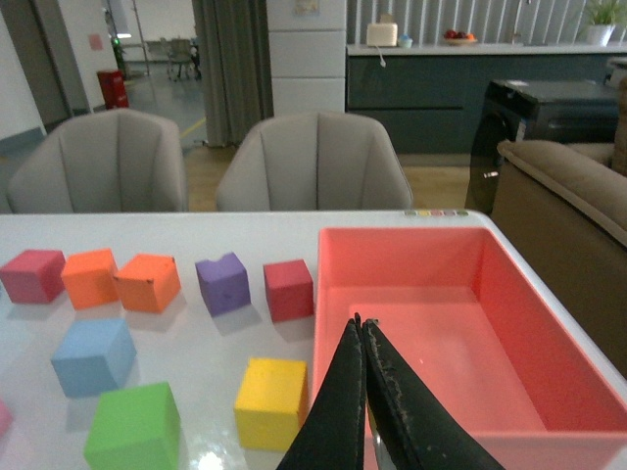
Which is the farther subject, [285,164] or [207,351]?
[285,164]

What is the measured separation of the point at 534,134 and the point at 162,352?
1765 mm

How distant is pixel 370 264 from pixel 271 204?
496 mm

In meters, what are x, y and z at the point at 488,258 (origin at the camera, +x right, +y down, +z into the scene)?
(0.245, 0.027, 0.547)

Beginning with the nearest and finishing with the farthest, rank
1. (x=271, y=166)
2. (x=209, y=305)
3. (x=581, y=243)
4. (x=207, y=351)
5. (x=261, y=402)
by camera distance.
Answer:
(x=261, y=402) < (x=207, y=351) < (x=209, y=305) < (x=271, y=166) < (x=581, y=243)

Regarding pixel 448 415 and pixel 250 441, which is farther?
pixel 250 441

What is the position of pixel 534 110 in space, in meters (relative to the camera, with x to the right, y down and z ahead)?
(0.941, -0.554, 1.653)

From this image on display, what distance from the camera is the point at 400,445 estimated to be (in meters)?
0.066

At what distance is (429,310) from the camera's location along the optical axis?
1.815ft

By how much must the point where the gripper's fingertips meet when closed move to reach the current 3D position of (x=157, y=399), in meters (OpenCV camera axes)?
(-0.153, 0.125, 0.257)

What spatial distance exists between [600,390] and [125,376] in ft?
1.582

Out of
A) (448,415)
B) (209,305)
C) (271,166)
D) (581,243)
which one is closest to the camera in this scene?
(448,415)

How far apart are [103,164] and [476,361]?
103.2cm

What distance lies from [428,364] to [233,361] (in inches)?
9.39

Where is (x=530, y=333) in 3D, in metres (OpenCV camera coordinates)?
(0.240, 0.104, 0.429)

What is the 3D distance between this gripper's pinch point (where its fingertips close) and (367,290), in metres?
0.506

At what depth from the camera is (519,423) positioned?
397mm

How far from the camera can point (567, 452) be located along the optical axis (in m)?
0.292

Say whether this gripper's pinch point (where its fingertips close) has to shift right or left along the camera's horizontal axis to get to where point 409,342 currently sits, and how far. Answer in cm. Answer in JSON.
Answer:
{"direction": "right", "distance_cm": 11.6}

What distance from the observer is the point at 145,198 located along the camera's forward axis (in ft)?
3.449

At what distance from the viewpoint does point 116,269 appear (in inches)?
23.13

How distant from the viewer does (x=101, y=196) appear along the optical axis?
1.090 m

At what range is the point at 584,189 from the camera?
1143 millimetres

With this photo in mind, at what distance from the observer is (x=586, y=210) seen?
111.0 cm

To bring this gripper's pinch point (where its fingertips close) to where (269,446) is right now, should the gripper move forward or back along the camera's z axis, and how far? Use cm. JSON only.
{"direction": "forward", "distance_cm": 27.3}

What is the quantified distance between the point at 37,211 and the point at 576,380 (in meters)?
1.213

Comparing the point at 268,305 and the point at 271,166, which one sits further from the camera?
the point at 271,166
